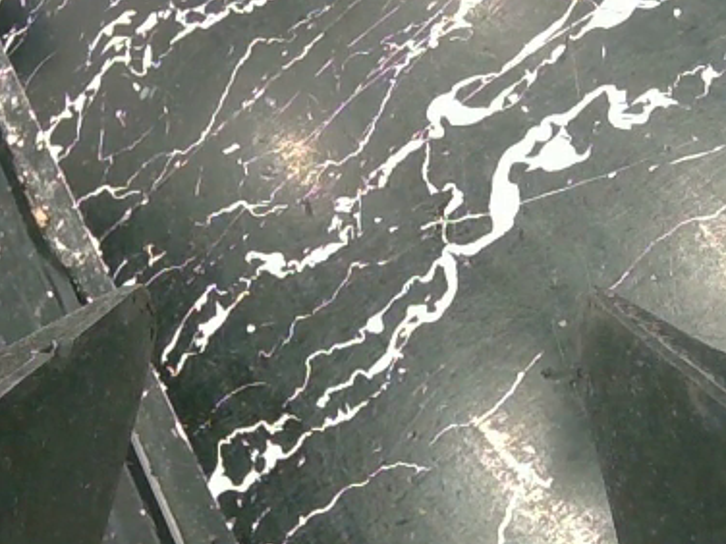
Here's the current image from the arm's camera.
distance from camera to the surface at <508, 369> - 282 mm
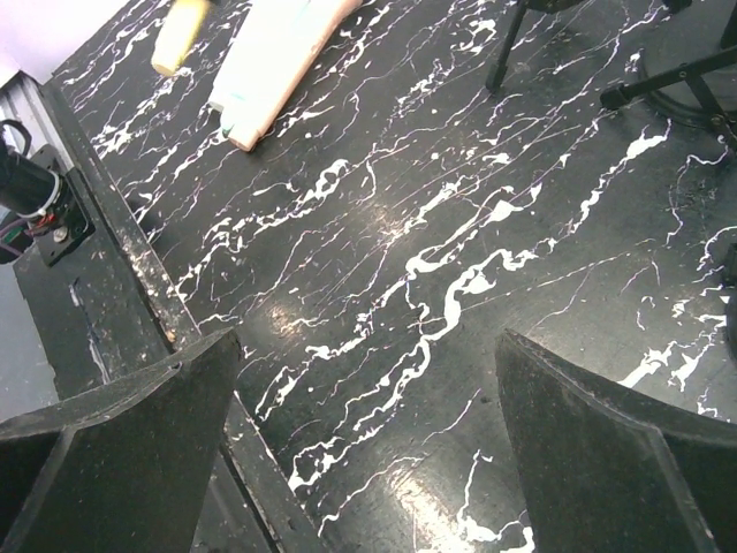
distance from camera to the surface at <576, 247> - 316 mm
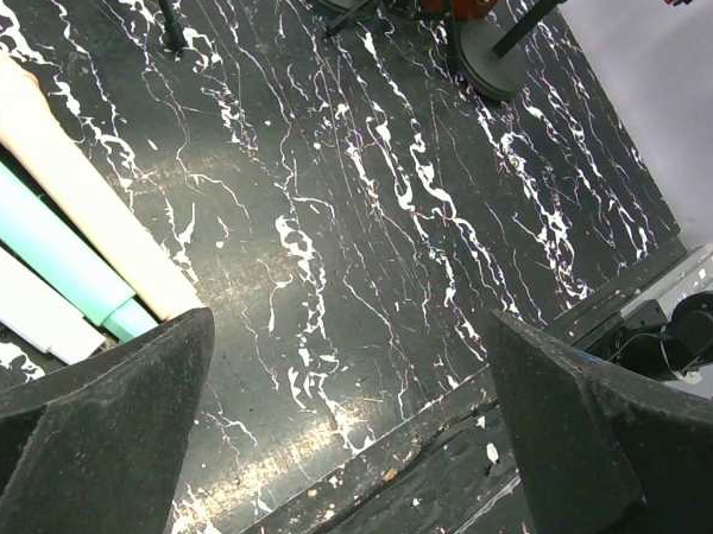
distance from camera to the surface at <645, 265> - 614 mm
